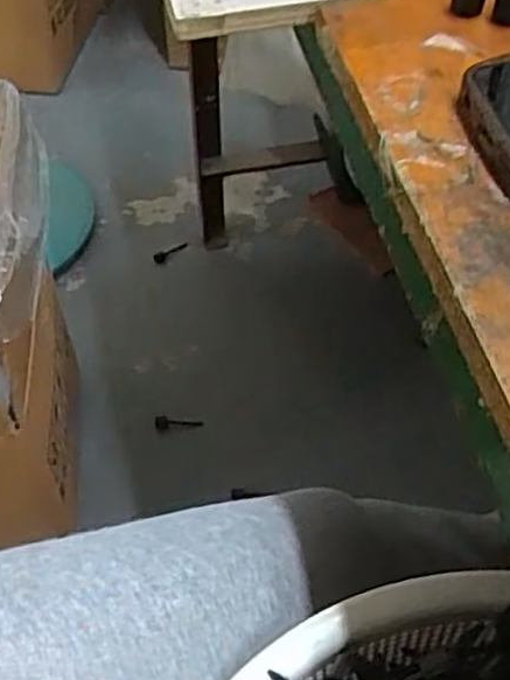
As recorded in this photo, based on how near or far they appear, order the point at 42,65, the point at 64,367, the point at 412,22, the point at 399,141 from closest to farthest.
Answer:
the point at 399,141 < the point at 412,22 < the point at 64,367 < the point at 42,65

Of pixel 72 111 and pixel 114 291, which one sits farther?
pixel 72 111

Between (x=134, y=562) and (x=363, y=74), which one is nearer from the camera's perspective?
(x=363, y=74)

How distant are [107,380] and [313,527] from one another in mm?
729

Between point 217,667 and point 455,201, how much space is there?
23.4 centimetres

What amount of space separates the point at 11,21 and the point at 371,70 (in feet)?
3.981

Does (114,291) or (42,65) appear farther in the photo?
(42,65)

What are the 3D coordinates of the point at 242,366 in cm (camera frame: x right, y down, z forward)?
(-1.9, 3.8, 113.2)

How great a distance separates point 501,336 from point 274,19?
0.207 metres

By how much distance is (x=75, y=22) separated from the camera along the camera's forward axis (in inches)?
60.56

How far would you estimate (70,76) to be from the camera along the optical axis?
1537 millimetres

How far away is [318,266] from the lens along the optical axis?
1.229m

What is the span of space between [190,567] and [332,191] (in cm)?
78.8

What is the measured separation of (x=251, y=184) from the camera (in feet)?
4.384

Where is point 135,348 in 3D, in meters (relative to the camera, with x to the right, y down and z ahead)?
(-0.176, 0.012, 1.175)

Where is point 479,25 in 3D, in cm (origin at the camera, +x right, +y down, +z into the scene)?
(9.7, -13.7, 36.3)

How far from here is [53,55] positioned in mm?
1470

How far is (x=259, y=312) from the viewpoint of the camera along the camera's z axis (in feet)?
3.938

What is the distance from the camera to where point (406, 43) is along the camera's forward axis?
1.148 feet

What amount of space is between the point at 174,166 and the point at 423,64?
110.7cm

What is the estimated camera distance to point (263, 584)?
0.403m

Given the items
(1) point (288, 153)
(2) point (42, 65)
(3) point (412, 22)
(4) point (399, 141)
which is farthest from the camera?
(2) point (42, 65)

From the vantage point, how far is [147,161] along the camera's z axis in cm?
144.6
